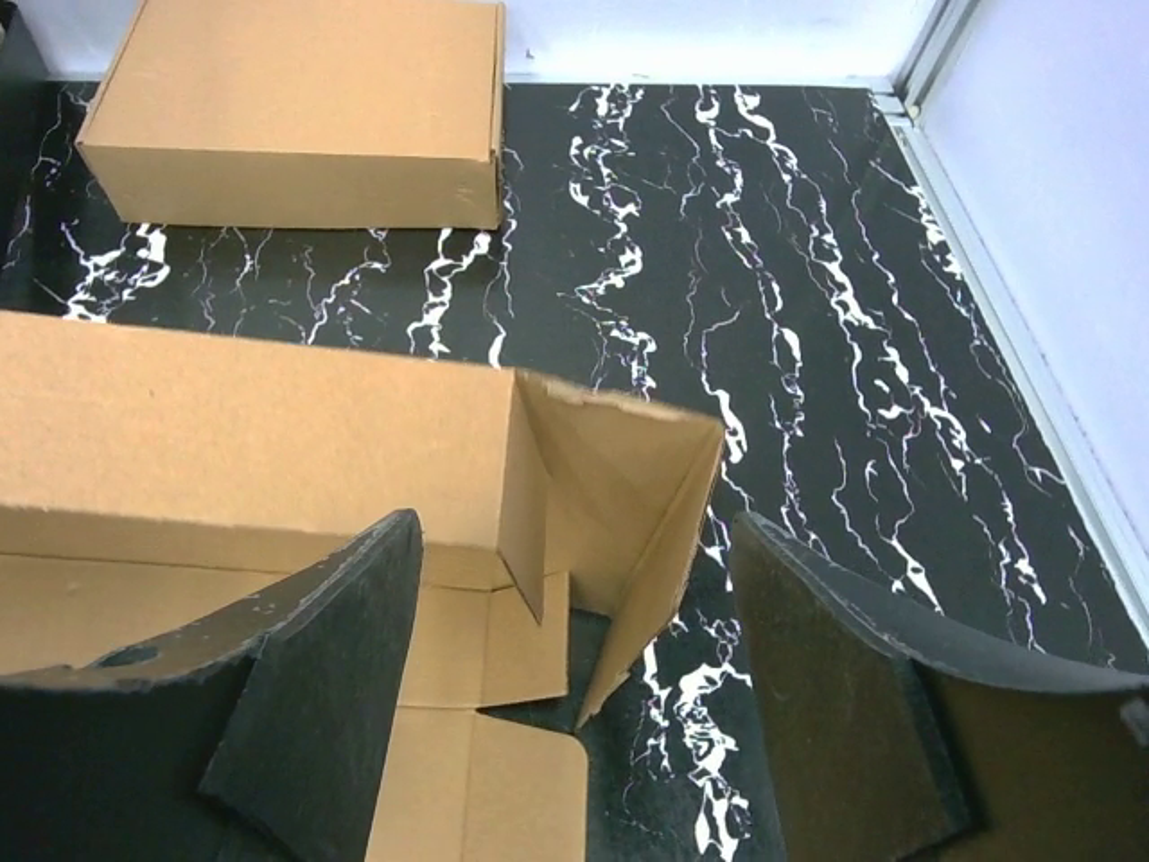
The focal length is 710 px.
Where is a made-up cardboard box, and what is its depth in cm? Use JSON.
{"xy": [241, 112], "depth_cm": 45.3}
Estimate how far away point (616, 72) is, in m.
0.605
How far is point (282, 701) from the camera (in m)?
0.081
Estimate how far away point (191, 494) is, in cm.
20.3
